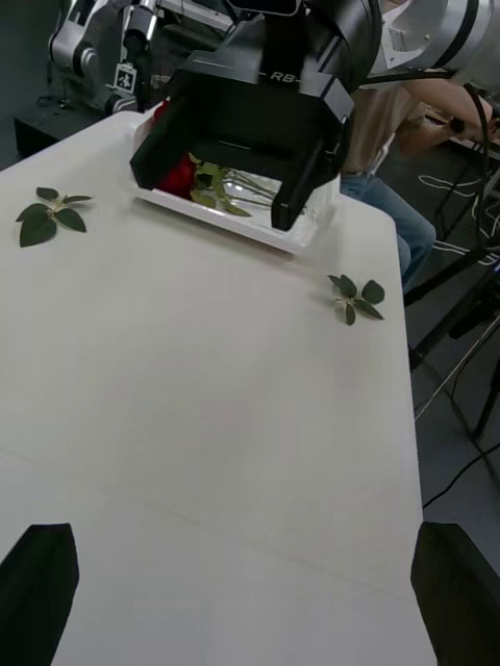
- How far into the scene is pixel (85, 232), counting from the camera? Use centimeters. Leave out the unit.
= 63
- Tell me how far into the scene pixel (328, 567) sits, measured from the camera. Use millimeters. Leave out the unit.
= 383
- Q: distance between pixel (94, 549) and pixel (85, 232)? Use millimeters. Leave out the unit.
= 459
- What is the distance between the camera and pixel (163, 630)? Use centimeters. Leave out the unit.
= 31
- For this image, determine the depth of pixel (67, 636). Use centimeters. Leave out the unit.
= 29
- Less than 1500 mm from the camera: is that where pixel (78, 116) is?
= No.
